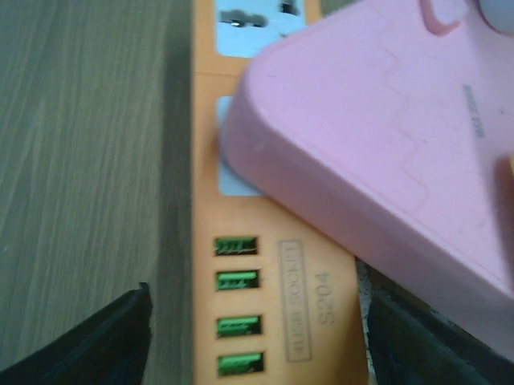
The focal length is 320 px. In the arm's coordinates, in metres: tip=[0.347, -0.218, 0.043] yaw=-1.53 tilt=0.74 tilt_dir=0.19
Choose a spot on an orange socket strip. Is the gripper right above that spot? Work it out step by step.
Orange socket strip: at (306, 341)
Where the gripper would land: (258, 308)
Gap right in the picture ≈ 0.014 m
Gap up in the picture ≈ -0.008 m
Picture right, in the arm's axes = (cos(yaw), sin(yaw)) = (cos(-1.53), sin(-1.53)) = (0.041, -0.999)
Picture up, in the arm's axes = (-sin(yaw), cos(yaw)) = (0.999, 0.041)
Move = gap right × picture right + gap up × picture up = 0.014 × (0.041, -0.999) + (-0.008) × (0.999, 0.041) = (-0.007, -0.014) m
Goal = tip + move = (0.347, -0.218) + (-0.007, -0.014) = (0.340, -0.232) m
Distance to move = √((-0.007)² + (-0.014)²) = 0.016 m
Lined up (within 0.02 m)? 0.016 < 0.02, so yes
